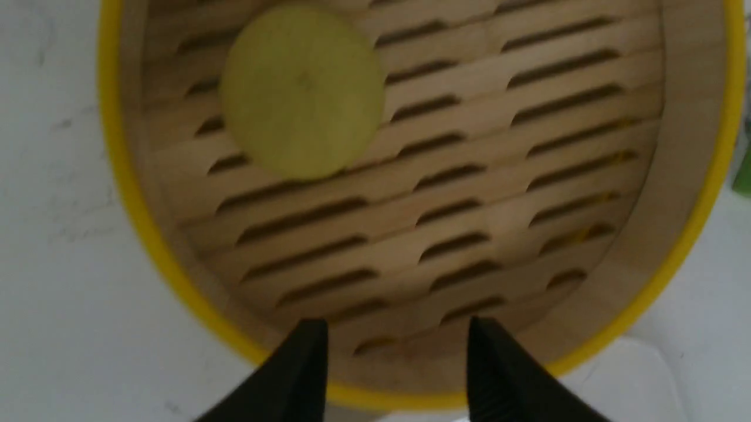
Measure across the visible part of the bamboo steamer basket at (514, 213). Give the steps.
Real size ≈ 20.6 cm
Edges: (125, 205), (711, 205)
Size in the image = 711 - 125 = 586 px
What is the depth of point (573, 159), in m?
0.224
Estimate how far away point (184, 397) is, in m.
0.234
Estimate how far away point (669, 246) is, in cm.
20.1
